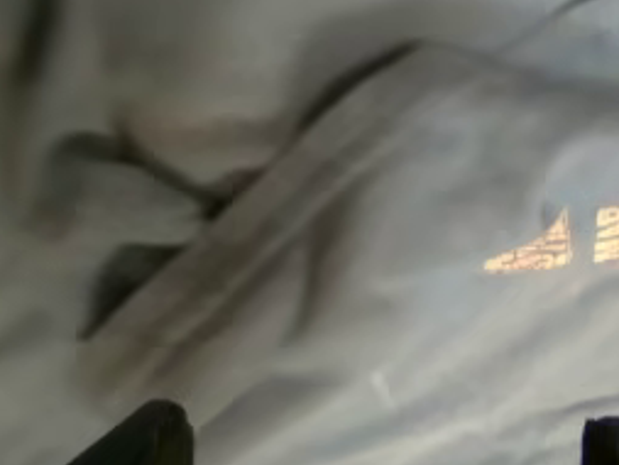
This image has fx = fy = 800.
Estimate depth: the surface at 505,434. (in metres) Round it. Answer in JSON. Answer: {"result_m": 0.25}
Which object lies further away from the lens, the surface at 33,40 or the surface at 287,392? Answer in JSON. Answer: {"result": "surface at 287,392"}
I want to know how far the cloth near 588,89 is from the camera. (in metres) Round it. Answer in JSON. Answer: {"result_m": 0.19}
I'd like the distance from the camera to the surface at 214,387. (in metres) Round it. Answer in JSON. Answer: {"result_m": 0.23}
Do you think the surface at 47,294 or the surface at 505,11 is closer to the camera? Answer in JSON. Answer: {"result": "surface at 505,11"}
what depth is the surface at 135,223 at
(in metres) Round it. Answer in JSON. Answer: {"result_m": 0.20}
